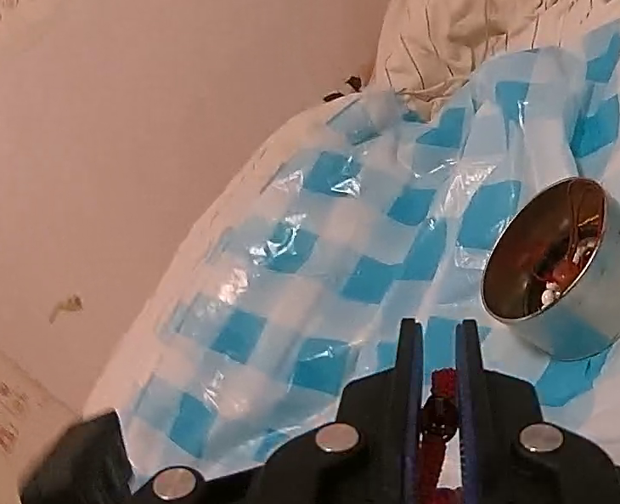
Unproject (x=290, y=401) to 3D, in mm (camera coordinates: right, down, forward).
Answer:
(-23, 143, 491)

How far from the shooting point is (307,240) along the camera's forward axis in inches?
23.14

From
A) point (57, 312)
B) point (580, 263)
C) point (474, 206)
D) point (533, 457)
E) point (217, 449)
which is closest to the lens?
point (533, 457)

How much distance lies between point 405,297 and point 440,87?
48.2 cm

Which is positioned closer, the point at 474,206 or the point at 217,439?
the point at 474,206

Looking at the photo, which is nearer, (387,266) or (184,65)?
(387,266)

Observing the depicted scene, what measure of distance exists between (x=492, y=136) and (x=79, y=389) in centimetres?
74.3

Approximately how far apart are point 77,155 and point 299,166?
472 millimetres

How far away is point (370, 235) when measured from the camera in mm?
577

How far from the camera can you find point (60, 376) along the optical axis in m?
0.794

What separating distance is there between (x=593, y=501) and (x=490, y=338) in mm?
293

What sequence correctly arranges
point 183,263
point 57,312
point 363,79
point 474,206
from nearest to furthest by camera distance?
point 474,206 < point 183,263 < point 57,312 < point 363,79

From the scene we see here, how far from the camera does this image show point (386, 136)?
64.1cm

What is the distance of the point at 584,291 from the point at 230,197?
55.2 cm

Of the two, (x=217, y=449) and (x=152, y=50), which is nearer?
(x=217, y=449)

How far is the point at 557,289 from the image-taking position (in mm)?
284

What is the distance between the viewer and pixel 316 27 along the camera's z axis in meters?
1.079

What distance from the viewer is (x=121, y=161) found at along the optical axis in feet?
2.933

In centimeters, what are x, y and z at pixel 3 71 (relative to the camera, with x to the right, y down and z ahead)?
(-61.5, -31.7, 84.4)

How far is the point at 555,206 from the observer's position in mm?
296

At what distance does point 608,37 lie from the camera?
431mm

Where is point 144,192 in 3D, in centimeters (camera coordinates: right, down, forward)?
(-29.8, -9.9, 89.8)

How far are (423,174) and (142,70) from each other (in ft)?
2.049
